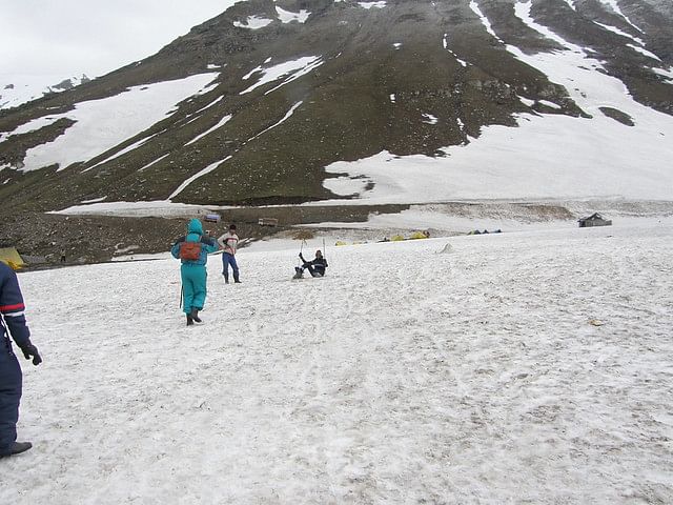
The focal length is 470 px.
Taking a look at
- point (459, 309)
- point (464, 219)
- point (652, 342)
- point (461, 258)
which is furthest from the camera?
point (464, 219)

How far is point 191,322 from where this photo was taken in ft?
39.2

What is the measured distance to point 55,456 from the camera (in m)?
5.69

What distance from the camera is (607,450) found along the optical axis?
5.11 meters

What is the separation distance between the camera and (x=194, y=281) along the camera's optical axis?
1192 cm

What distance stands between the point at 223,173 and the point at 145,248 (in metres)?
27.1

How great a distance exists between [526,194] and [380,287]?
5703cm

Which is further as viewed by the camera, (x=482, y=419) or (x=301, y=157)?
(x=301, y=157)

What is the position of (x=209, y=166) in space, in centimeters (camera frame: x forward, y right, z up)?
(7475, -2023, 1368)

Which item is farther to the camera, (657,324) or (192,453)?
(657,324)

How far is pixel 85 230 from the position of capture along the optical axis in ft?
169

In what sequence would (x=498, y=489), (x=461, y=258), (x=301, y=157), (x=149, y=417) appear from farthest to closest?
(x=301, y=157) > (x=461, y=258) > (x=149, y=417) > (x=498, y=489)

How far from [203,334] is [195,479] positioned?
20.1 ft

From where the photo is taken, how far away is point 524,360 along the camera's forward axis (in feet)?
25.4

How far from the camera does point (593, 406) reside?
6.02 m

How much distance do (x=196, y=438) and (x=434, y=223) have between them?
170ft

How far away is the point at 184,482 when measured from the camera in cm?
506

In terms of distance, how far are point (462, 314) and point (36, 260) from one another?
1704 inches

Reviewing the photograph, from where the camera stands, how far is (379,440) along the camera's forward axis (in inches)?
226

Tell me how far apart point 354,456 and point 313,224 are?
4892 cm

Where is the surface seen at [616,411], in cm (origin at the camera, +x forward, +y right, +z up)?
(584, 350, -199)

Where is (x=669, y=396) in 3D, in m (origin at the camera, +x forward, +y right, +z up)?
(6.08, 4.32, -1.86)
